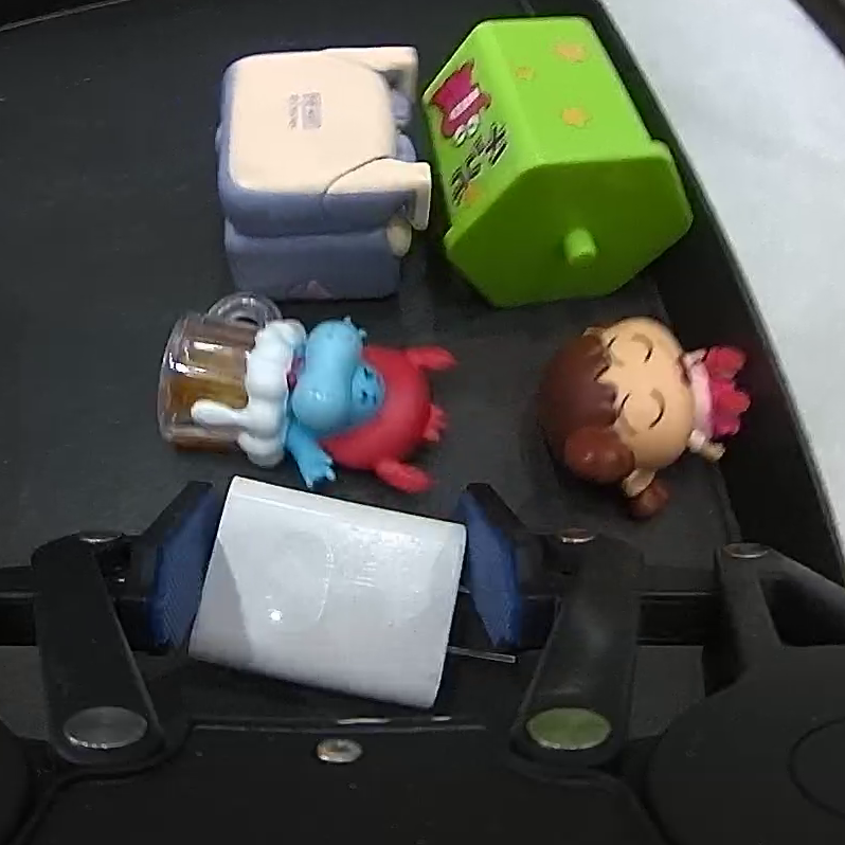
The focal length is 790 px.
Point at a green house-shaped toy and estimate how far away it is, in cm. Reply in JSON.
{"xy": [560, 193], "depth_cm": 15.0}
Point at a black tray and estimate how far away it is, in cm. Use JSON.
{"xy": [7, 117], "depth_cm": 21.9}
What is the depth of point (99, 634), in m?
0.071
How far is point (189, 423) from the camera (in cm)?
15.8
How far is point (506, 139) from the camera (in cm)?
15.1
